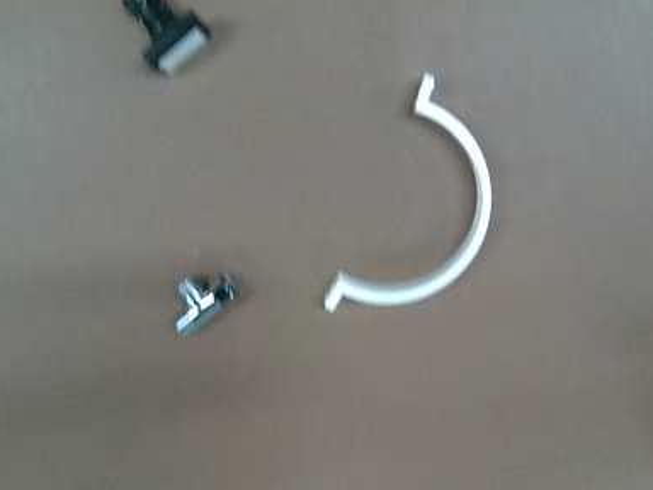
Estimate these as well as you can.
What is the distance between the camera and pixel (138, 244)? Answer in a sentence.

Relative to the camera, pixel (138, 244) sits at a depth of 550mm.

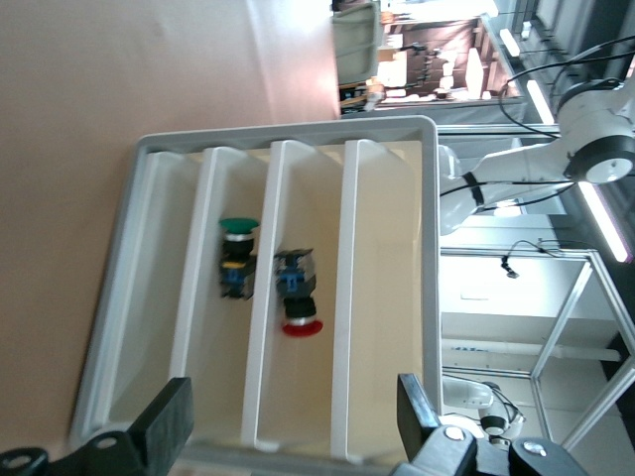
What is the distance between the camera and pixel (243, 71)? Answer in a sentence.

Relative to the camera, pixel (243, 71) sits at a depth of 633mm.

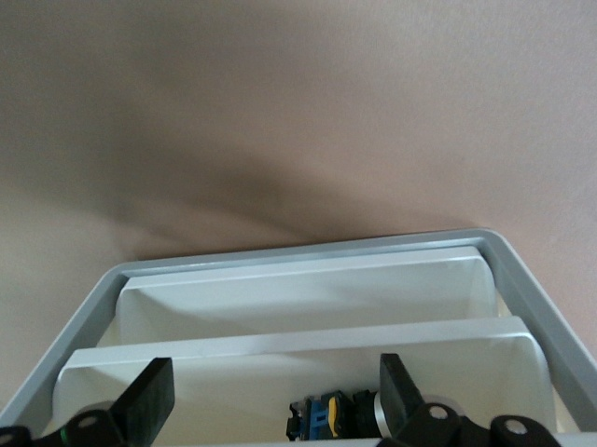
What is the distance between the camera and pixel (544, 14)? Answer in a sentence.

Relative to the camera, pixel (544, 14) sits at a depth of 174mm.

